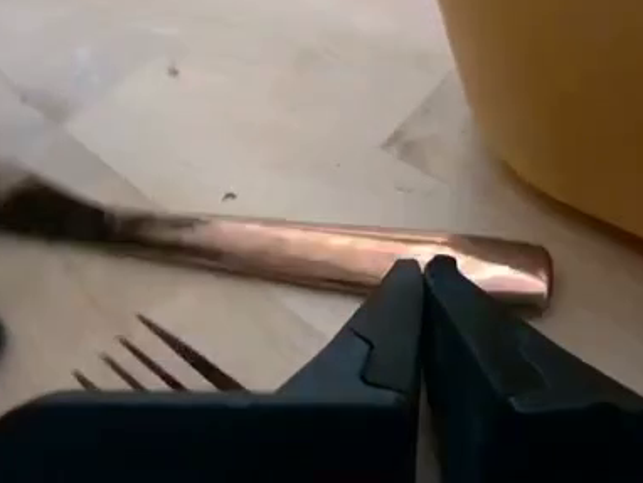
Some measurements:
If the copper handle at (502, 268) were shoved sideways into the long handle at (285, 251), which side of the copper handle at (502, 268) would take the hit, right or left, as the camera sees it?
left

If the long handle at (285, 251) were nudged slightly to the left from the camera's view, would the long handle at (285, 251) and the copper handle at (502, 268) end up closer together or further apart?
further apart

